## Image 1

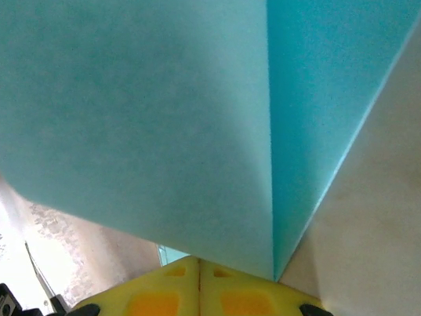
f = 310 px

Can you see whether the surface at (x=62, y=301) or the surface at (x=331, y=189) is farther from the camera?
surface at (x=62, y=301)
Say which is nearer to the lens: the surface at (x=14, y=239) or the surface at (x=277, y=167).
surface at (x=277, y=167)
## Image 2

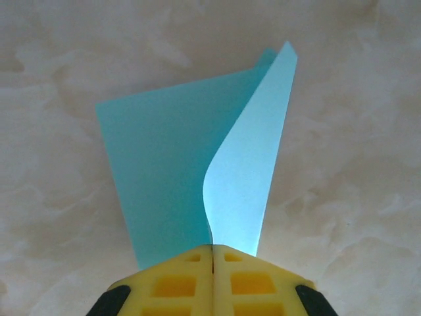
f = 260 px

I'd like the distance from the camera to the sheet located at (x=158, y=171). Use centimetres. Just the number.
11.3
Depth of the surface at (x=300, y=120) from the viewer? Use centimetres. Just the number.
11.5
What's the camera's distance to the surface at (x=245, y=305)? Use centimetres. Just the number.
5.8
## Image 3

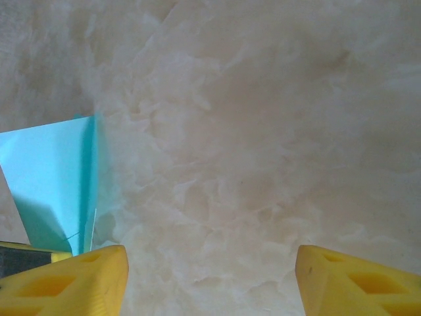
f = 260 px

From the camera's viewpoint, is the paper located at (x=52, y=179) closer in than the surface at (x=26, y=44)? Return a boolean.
true
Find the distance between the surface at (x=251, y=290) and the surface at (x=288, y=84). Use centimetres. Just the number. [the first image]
4.6
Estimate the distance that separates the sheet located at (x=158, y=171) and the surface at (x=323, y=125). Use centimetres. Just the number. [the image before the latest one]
7.6
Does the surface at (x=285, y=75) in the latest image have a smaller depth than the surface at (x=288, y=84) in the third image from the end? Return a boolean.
false
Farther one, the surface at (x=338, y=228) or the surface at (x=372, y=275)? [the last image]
surface at (x=338, y=228)
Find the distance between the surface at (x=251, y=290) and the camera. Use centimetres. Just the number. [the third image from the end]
7.1
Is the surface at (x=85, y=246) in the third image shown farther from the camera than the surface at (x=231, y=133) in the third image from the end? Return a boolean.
true
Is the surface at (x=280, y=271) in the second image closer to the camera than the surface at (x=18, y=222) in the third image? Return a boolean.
true
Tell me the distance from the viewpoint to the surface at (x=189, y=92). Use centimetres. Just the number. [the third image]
18.7
